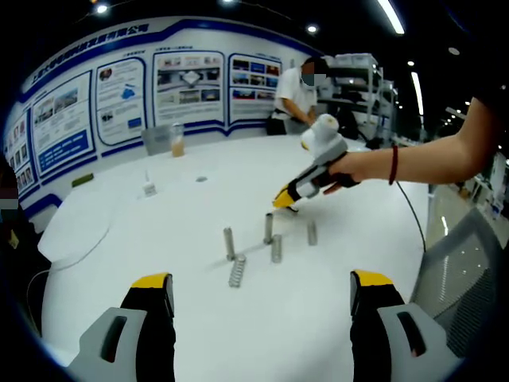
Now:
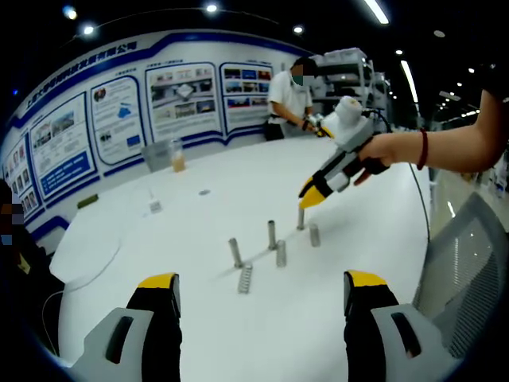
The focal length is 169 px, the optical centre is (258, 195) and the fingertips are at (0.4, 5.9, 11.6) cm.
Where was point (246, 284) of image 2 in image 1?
[237, 278]
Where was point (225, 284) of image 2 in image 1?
[217, 276]
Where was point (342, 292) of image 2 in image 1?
[349, 291]
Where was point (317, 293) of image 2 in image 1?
[312, 293]
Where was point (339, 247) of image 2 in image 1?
[336, 247]
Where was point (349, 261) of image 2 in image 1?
[346, 262]
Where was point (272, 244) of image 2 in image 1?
[267, 238]
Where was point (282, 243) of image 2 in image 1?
[278, 238]
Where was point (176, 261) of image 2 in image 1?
[167, 248]
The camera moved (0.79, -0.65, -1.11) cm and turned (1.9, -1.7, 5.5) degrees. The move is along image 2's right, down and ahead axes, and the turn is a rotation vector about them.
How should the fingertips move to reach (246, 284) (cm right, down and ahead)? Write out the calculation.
Same point in image 1: (237, 278)
Lens distortion: small
With the camera's turn undone = (237, 278) rotated by (-1.9, 1.7, -5.5) degrees = (250, 286)
Parallax in x = 250 − 246 = 4 px, too small to triangulate
Depth by eye ≈ 22.6 cm
Right of the camera ≈ -1.9 cm
Down from the camera ≈ 13.4 cm
From the fingertips = (right, down, depth) − fingertips = (-1.9, 13.4, 22.6) − (0.4, 5.9, 11.6) = (-2.3, 7.5, 11.0) cm
Would the fingertips close on that exact spot? no
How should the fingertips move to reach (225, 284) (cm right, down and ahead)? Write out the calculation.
Same point in image 1: (217, 276)
Lens distortion: too large to triangulate
Depth by eye ≈ 23.1 cm
Right of the camera ≈ -5.1 cm
Down from the camera ≈ 13.8 cm
From the fingertips = (right, down, depth) − fingertips = (-5.1, 13.8, 23.1) − (0.4, 5.9, 11.6) = (-5.5, 7.9, 11.5) cm
Would the fingertips close on that exact spot? no
